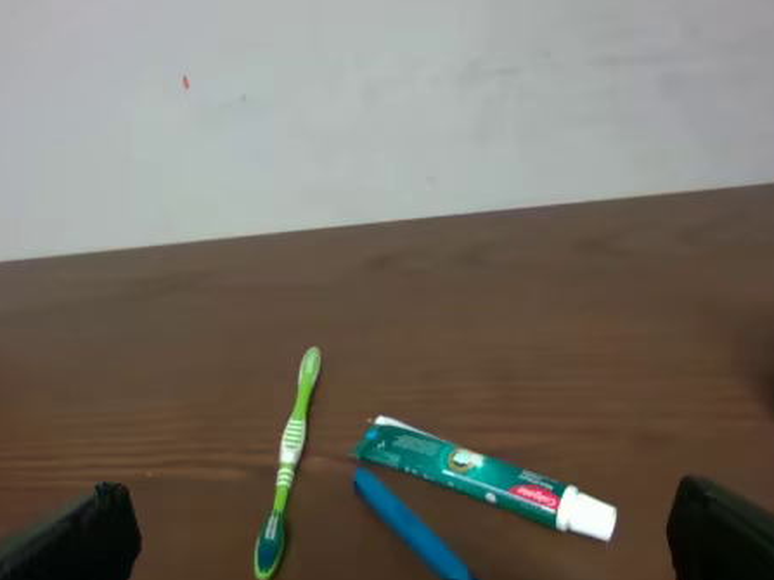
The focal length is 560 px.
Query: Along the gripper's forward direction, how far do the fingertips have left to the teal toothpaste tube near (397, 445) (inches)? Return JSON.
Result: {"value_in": 7.1}
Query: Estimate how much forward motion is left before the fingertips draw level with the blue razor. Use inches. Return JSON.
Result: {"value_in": 5.5}
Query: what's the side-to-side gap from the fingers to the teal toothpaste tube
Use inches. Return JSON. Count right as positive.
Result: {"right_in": 0.2}
